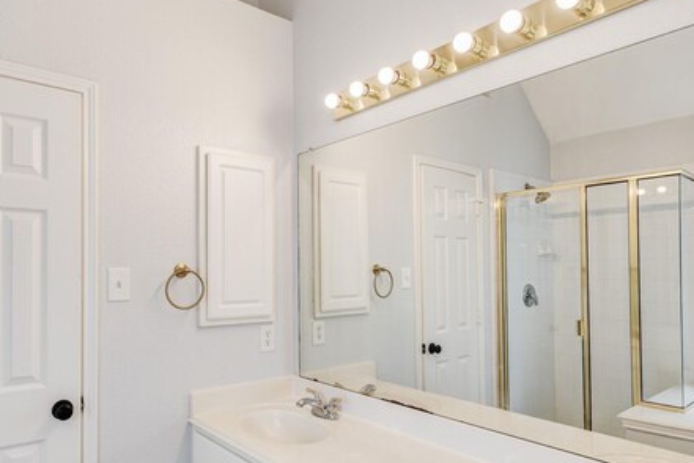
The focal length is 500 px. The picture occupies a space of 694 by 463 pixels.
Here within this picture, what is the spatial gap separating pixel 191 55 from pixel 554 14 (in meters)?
1.31

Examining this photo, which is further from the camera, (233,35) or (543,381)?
(233,35)

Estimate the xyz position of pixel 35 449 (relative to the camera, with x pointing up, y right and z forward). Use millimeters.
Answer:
(-711, -1017, 1505)

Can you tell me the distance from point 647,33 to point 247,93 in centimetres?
144

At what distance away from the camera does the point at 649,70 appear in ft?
4.31

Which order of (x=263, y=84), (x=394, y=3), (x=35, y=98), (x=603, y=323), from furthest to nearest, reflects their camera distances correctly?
1. (x=263, y=84)
2. (x=394, y=3)
3. (x=35, y=98)
4. (x=603, y=323)

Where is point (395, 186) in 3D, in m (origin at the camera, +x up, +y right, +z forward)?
(0.16, 0.17, 1.90)

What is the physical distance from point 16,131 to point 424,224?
4.53 feet

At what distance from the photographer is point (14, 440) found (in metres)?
1.47

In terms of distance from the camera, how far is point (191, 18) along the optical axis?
80.1 inches

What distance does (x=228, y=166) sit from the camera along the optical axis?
2.07 metres

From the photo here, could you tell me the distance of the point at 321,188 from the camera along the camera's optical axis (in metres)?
2.18

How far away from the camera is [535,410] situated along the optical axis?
143 cm

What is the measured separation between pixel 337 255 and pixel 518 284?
31.1 inches

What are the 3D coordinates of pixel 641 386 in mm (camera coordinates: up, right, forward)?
(-377, 702, 1263)

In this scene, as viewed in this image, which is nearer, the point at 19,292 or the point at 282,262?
the point at 19,292

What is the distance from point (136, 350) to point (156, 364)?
100 millimetres

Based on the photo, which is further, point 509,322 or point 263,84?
point 263,84

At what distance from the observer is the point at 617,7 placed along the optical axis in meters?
1.35

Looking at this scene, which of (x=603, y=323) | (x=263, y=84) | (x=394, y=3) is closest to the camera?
(x=603, y=323)

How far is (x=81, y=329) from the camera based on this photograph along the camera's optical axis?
5.35ft

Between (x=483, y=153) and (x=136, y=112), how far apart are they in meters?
1.24

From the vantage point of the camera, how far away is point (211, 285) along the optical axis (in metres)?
1.98
